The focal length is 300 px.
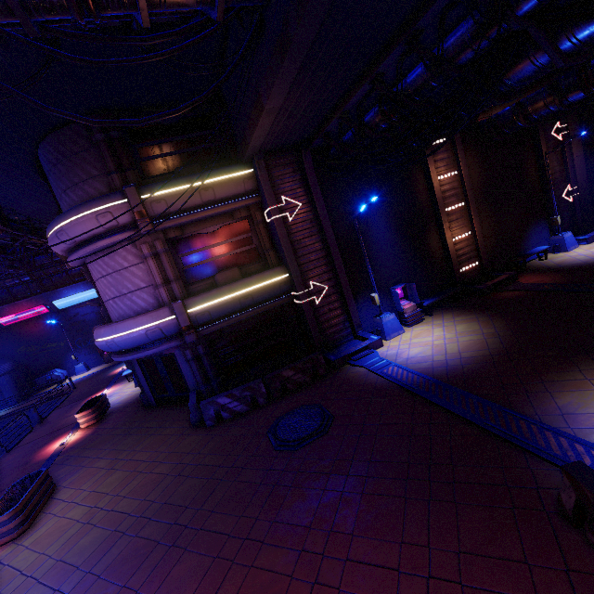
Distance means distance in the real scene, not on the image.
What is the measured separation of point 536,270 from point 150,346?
19.6 m

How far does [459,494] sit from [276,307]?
32.9 feet

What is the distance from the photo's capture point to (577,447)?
560cm

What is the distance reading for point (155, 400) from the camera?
587 inches

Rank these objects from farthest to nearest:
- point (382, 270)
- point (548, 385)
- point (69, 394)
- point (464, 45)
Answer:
point (69, 394), point (382, 270), point (548, 385), point (464, 45)

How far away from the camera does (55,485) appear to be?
408 inches

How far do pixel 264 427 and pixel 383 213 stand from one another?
11.2m

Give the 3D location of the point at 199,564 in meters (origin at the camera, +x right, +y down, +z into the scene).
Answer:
(-1.95, 5.32, 5.91)

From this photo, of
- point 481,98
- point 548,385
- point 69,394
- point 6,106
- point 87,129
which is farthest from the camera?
point 69,394

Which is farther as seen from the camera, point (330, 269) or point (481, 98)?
point (330, 269)

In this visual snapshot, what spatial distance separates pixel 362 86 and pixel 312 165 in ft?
14.5

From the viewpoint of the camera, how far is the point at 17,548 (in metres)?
8.13

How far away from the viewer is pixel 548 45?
635 cm

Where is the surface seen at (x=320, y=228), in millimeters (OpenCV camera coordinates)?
(1080, -3113, 13555)

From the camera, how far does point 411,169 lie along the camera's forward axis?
15219 millimetres

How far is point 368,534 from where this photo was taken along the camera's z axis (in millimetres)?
5398

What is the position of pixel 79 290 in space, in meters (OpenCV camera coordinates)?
(-22.05, -0.71, 30.09)

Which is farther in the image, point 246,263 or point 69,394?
point 69,394

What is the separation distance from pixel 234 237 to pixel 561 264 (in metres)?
16.8

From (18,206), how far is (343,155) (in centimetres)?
1909

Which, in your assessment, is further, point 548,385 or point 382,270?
point 382,270

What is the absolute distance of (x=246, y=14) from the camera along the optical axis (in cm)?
798

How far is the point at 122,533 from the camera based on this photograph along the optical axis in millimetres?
7387
